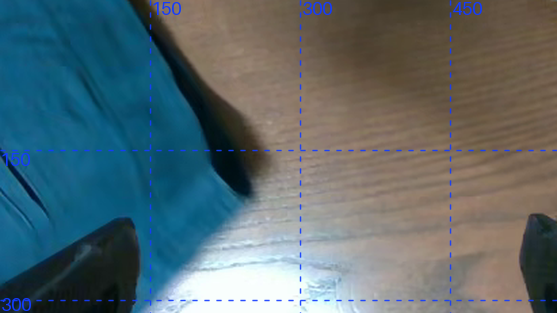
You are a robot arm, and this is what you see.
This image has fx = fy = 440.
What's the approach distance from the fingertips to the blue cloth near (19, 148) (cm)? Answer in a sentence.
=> Only counting the approach direction, the blue cloth near (19, 148) is forward of the fingertip plane by 13.4 centimeters.
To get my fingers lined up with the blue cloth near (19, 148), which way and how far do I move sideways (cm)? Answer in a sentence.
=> The left/right gap between the gripper fingers and the blue cloth near (19, 148) measures 17.1 centimeters to the left.
